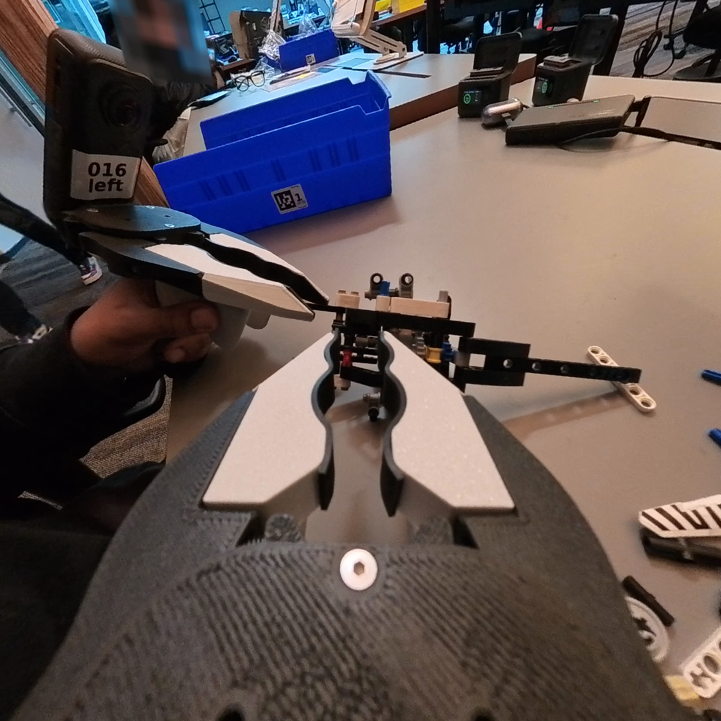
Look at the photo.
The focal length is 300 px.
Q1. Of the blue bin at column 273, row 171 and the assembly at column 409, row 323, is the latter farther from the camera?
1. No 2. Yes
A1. 1.

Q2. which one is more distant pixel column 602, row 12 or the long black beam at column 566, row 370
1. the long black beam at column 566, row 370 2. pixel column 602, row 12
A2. 2.

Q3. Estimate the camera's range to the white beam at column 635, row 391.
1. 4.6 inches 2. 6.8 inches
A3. 2.

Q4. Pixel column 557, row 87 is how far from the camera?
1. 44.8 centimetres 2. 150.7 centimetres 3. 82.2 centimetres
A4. 1.

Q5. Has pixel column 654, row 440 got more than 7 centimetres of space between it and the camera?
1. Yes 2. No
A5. 1.

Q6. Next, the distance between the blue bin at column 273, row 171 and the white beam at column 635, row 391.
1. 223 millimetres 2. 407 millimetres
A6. 2.

